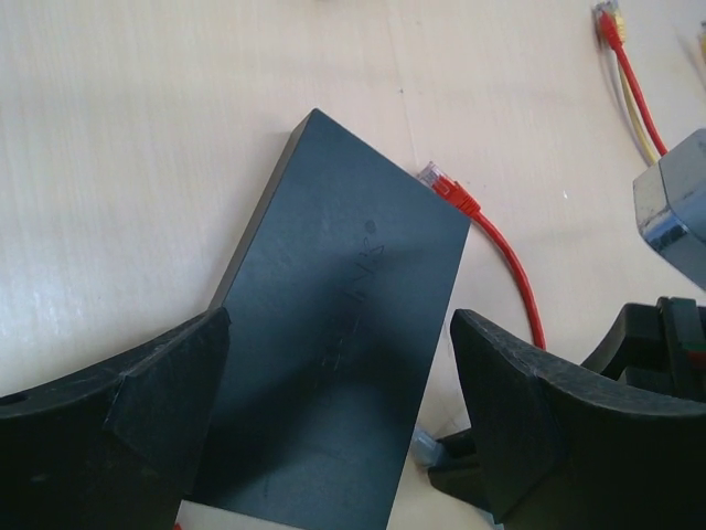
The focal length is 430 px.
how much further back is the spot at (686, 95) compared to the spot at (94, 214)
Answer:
roughly 29.4 cm
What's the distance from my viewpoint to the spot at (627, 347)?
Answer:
roughly 14.0 cm
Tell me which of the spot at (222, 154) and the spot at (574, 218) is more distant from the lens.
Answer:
the spot at (574, 218)
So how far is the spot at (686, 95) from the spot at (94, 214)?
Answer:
roughly 56.2 cm
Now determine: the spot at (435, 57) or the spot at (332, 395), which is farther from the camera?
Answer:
the spot at (435, 57)
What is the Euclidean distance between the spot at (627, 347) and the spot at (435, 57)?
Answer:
roughly 20.5 cm
